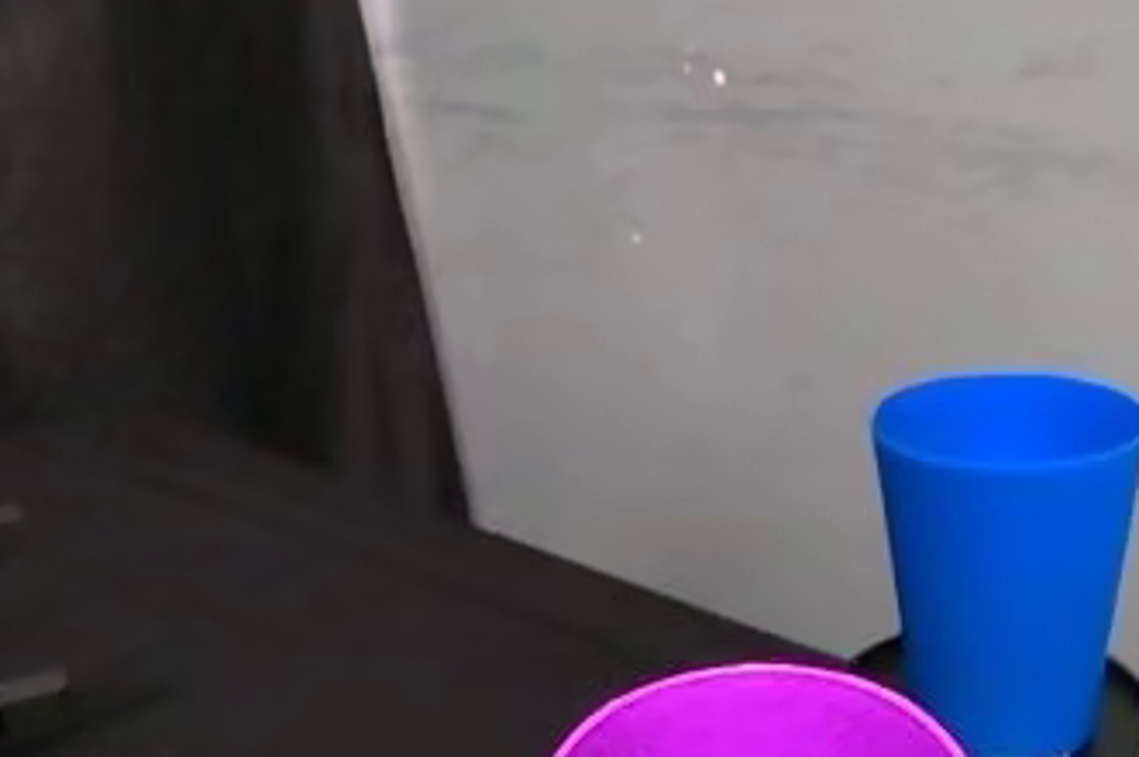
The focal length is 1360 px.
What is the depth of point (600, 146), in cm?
94.2
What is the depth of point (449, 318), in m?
1.125
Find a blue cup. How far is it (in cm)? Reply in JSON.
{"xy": [1009, 473], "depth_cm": 28.6}
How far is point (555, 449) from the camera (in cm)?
109.0
